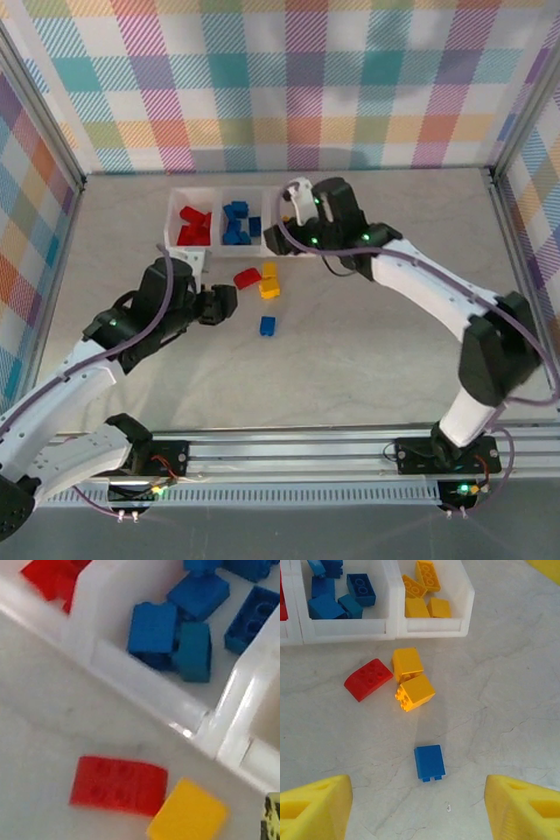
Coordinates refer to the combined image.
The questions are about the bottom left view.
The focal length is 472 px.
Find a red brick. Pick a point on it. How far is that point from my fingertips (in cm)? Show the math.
Where the fingertips would meet: at (118, 817), depth ≈ 9.3 cm
Red brick: at (117, 784), depth ≈ 29.8 cm
Forward = object depth - fingertip depth = 29.8 - 9.3 = 20.5 cm
Right of the fingertips ≈ 0.3 cm
Down from the fingertips ≈ 5.6 cm
Total distance = sqrt(forward^2 + right^2 + down^2) = sqrt(20.5^2 + 0.3^2 + 5.6^2) = 21.3 cm
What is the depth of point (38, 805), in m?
0.33
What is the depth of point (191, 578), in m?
0.36
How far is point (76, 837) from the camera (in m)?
0.31
